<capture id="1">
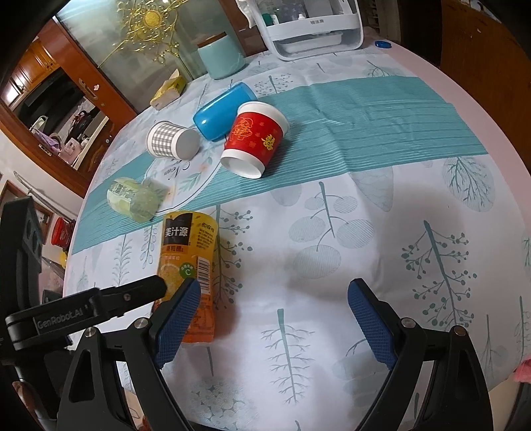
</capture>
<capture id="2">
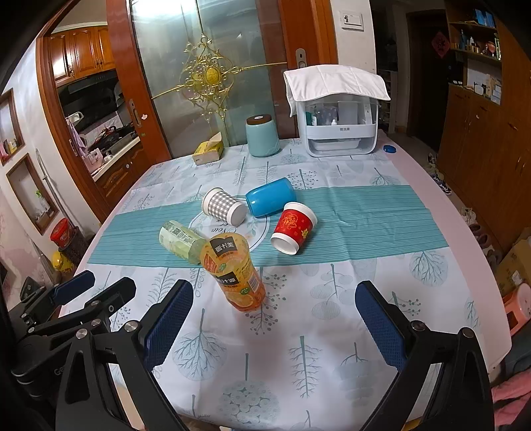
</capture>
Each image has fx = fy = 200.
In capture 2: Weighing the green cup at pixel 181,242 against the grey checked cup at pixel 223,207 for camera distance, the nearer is the green cup.
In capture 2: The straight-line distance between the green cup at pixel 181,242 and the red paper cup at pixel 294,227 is 26.3 cm.
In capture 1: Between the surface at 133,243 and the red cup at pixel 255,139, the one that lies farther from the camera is the surface at 133,243.
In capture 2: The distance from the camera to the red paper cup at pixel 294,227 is 42.9 cm.
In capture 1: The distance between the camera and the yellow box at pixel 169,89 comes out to 56.5 cm.
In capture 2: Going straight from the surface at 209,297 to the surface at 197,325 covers 6.9 cm.
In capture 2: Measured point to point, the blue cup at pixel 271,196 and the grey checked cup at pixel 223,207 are 12.7 cm apart.
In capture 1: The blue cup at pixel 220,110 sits 32.4 cm from the camera.
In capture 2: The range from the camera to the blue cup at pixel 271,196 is 52.9 cm.
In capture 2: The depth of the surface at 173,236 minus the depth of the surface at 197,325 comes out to 9.4 cm.
